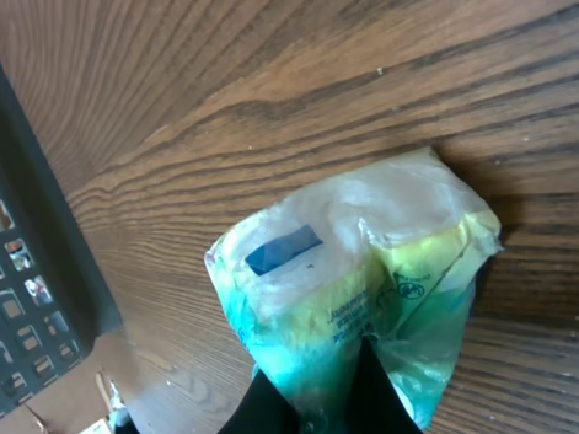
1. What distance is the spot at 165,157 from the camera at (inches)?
Around 7.3 in.
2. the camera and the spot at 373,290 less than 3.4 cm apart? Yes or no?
No
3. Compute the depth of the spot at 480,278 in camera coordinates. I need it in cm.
8.7 cm.
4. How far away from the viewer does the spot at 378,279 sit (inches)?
Roughly 3.0 in from the viewpoint.
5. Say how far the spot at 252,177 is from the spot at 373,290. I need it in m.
I get 0.075 m.
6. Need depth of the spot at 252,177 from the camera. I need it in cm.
13.9 cm, roughly.
